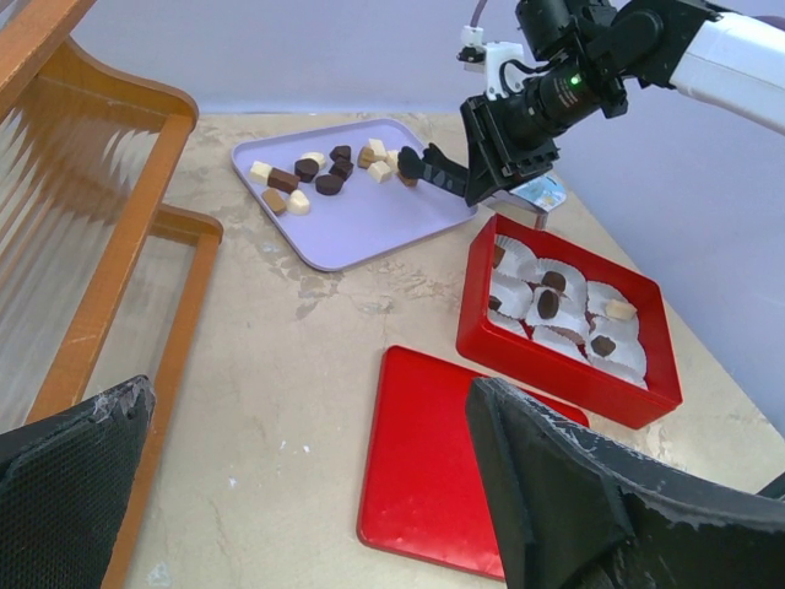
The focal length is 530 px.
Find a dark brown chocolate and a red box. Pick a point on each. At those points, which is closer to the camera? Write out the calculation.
Dark brown chocolate: at (328, 183), depth ≈ 67.3 cm
Red box: at (502, 350), depth ≈ 56.3 cm
Comparison: 56.3 < 67.3
Answer: red box
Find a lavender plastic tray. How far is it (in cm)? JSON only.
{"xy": [361, 223], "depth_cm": 66.5}
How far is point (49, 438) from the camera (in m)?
0.094
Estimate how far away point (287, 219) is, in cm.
62.9
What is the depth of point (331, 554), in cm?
42.4
